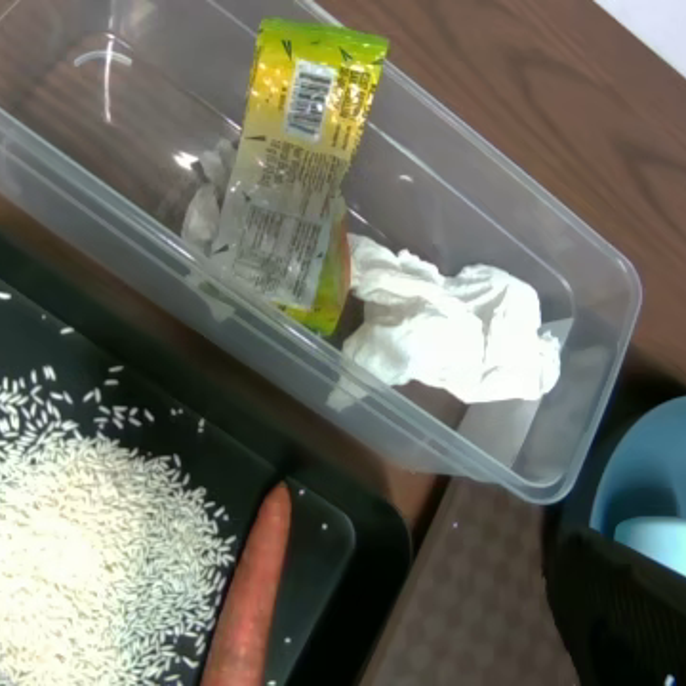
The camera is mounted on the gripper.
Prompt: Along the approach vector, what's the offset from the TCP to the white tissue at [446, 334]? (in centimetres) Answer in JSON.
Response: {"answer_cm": 20.5}

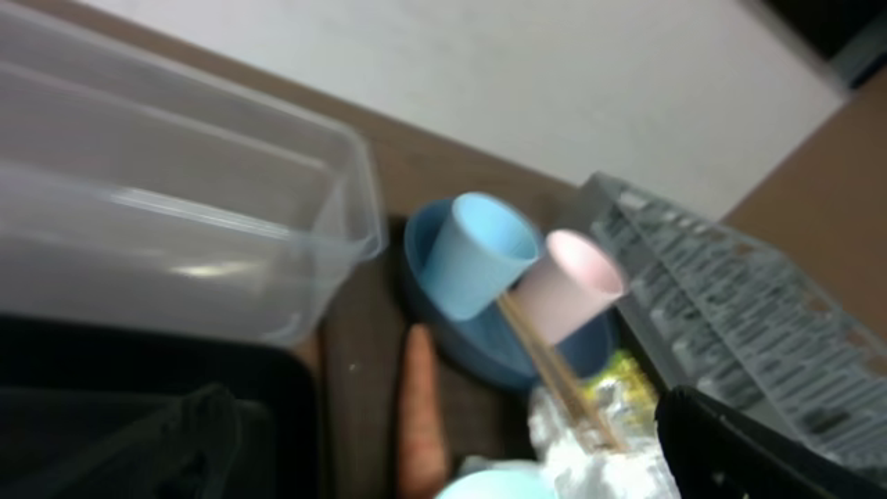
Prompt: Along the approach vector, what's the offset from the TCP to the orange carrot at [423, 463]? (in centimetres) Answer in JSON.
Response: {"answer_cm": 9.2}

